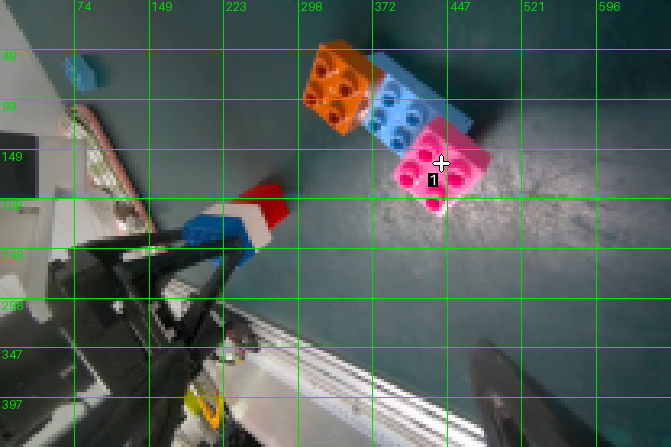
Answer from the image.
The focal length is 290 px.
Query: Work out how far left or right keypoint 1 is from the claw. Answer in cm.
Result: To be in line with keypoint 1, the fingertips should slide 5.6 cm to the right.
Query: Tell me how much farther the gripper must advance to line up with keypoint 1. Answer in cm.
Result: Along the gripper's pointing direction, keypoint 1 lies ahead of the fingertips by 6.5 cm.
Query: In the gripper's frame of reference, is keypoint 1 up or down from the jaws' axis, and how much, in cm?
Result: Aligning the fingers with keypoint 1, as seen in the wrist camera, takes a vertical move of 4.0 cm up.
